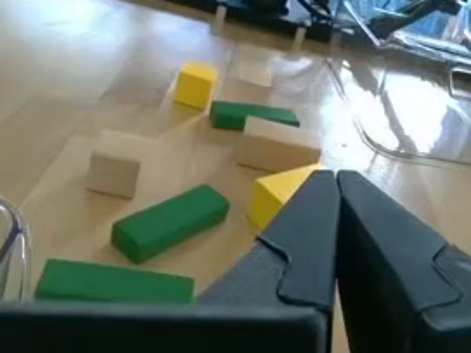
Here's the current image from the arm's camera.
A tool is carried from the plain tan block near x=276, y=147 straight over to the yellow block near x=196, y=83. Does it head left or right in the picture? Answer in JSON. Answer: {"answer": "left"}
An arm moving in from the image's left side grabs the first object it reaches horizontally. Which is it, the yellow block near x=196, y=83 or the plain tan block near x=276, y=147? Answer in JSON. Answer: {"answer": "the yellow block"}
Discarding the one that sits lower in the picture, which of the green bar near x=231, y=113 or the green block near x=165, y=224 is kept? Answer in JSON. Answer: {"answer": "the green bar"}
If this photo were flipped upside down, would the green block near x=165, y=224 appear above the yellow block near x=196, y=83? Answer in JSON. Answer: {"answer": "yes"}
